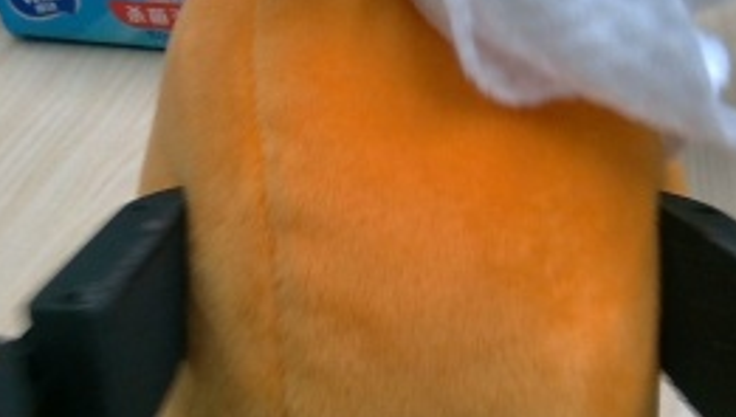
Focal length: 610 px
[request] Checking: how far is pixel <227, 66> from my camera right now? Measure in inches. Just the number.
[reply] 3.3
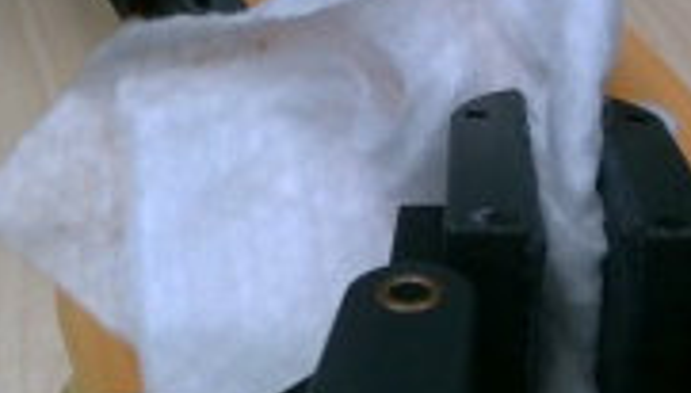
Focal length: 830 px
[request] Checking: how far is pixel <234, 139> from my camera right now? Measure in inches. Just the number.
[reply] 4.6
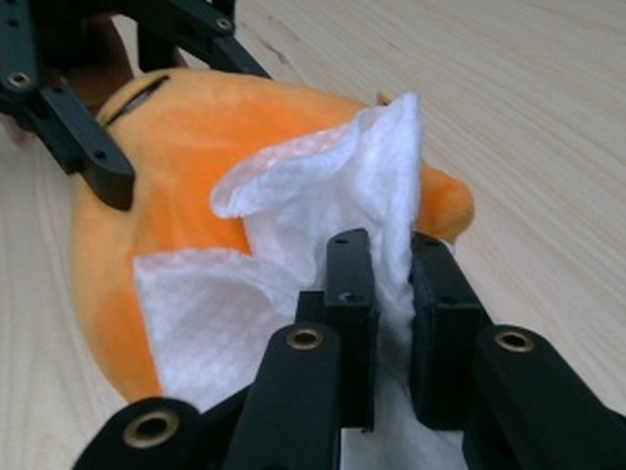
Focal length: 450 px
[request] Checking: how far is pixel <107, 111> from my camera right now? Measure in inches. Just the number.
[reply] 6.3
